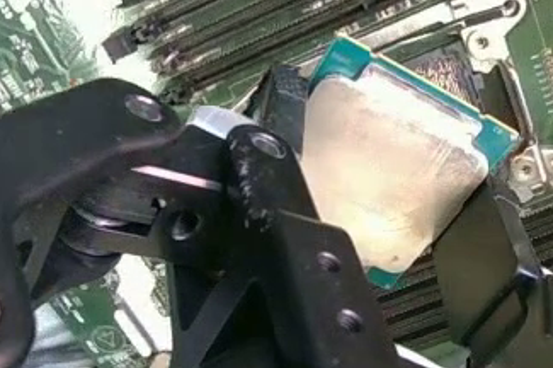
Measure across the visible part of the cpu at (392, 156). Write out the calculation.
Real span ≈ 4.4 cm
Opposite edges: (310, 79), (454, 215)
Span in pixels = √((454 - 310)² + (215 - 79)²) = 198 px
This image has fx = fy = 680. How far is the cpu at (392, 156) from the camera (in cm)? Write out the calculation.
Distance from the camera = focal length × real span / span in pixels = 680 × 4.4 / 198 = 15.1 cm
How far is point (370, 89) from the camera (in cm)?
13.5
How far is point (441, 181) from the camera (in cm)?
14.6
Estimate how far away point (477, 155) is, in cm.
14.4
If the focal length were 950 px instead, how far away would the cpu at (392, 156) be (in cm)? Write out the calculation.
Distance from the camera = focal length × real span / span in pixels = 950 × 4.4 / 198 = 21.1 cm
